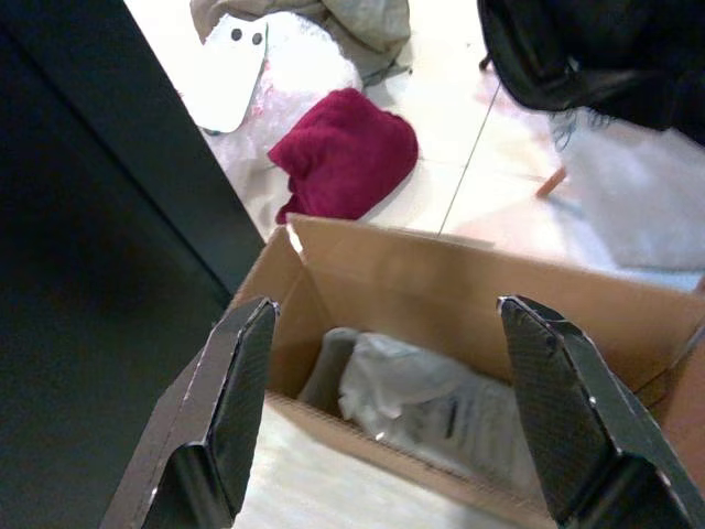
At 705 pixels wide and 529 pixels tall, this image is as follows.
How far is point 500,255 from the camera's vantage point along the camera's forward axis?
428 mm

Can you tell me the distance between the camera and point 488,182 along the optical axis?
3.211 ft

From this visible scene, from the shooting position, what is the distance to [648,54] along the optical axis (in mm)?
451

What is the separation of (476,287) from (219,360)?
431 mm

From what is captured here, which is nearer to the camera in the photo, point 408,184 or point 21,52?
point 21,52

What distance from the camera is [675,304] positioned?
1.253 ft

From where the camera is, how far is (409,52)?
1256mm

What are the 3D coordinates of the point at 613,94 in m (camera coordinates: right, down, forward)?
(0.275, -0.183, 0.473)

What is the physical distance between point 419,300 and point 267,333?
0.46 meters

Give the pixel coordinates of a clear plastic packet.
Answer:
(429, 401)

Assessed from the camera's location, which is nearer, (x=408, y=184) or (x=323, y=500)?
(x=323, y=500)

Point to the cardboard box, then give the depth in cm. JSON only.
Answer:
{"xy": [440, 289], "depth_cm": 51.1}

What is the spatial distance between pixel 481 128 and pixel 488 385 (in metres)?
0.66

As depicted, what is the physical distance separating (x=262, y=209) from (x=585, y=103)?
0.71 meters

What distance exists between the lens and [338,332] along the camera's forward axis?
0.69 meters

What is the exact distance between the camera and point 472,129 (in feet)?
3.49

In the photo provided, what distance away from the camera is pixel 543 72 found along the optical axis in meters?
0.55

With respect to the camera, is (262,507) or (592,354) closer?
(592,354)

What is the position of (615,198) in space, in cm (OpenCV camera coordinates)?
(37.2, -9.4, 63.6)
